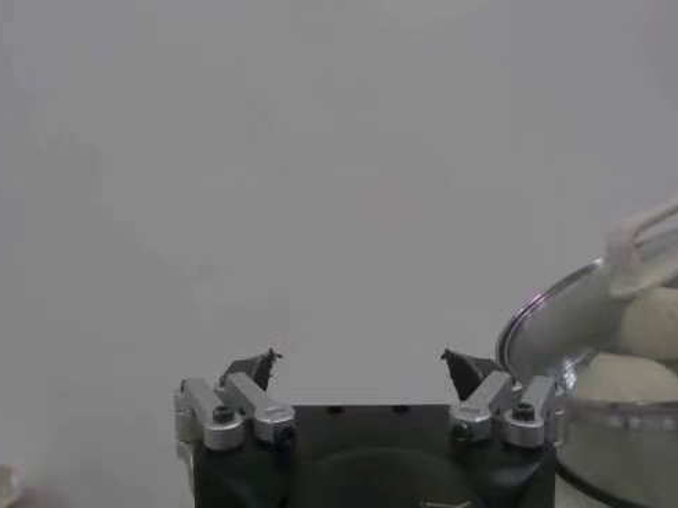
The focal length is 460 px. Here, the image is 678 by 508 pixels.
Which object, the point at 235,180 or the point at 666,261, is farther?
the point at 235,180

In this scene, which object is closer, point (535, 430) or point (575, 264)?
point (535, 430)

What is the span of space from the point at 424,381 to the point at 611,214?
1.184 feet

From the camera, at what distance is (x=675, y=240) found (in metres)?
0.414

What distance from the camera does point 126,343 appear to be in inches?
24.16

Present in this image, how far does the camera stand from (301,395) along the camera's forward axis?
2.087ft

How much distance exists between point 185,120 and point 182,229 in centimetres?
14.5

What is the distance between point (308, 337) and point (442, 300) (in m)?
0.195

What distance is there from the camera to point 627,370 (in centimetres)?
31.2

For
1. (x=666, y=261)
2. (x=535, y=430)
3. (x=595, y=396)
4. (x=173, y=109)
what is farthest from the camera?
(x=173, y=109)

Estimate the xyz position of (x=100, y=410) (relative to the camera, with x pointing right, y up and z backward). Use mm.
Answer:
(-328, -215, -617)

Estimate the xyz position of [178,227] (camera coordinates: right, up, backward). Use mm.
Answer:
(-216, 36, -609)

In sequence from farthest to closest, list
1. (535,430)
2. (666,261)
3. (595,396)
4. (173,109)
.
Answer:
(173,109) > (666,261) > (595,396) > (535,430)

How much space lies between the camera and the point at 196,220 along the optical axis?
61.0cm

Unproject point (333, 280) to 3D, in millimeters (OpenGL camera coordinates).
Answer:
(-8, -37, -629)

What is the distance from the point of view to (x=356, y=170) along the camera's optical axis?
2.037 ft

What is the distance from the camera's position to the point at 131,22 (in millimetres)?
590

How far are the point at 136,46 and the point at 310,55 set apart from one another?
0.228 meters

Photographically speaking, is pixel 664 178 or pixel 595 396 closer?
pixel 595 396

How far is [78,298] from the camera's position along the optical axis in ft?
1.986

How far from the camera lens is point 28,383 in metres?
0.607

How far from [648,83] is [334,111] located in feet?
1.470

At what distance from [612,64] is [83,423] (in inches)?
34.95
